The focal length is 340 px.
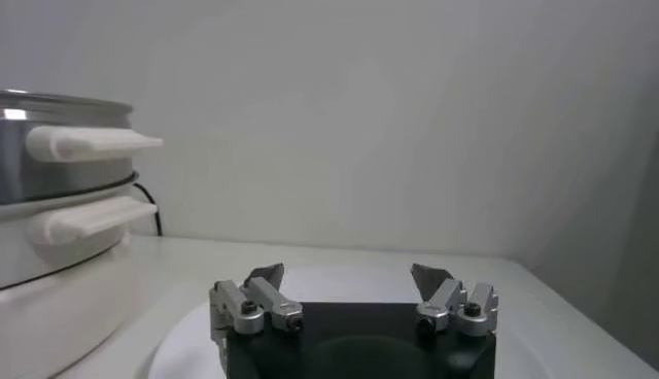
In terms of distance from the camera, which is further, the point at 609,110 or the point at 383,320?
the point at 609,110

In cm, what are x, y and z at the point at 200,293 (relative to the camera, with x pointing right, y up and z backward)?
(-16.6, -12.7, -42.0)

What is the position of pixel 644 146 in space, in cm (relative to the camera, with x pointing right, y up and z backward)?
(50.3, 7.1, -54.2)

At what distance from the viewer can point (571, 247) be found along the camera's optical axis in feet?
1.912

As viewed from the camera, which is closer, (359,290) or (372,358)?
(372,358)

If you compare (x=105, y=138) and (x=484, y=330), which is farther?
(x=105, y=138)

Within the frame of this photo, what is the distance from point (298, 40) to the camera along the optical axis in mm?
537

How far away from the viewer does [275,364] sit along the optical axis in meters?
0.122

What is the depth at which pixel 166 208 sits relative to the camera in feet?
1.982

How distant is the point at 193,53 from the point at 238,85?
0.300 ft

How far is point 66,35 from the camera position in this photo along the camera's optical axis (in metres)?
0.564

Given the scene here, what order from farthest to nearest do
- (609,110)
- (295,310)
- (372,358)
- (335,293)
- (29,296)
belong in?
(609,110), (335,293), (29,296), (295,310), (372,358)

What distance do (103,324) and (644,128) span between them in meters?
0.775

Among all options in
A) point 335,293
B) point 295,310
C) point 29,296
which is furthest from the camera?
point 335,293

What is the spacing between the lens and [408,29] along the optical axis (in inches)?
20.57

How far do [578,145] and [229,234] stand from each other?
611 millimetres

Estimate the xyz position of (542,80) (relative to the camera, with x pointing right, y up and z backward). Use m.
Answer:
(0.330, 0.174, -0.528)

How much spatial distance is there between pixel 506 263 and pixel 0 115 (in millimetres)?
649

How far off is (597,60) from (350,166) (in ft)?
1.365

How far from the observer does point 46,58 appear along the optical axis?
1.881 feet

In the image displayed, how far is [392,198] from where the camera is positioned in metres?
0.581

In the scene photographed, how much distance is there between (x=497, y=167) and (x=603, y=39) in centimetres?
24.1

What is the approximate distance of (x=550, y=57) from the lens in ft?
1.705
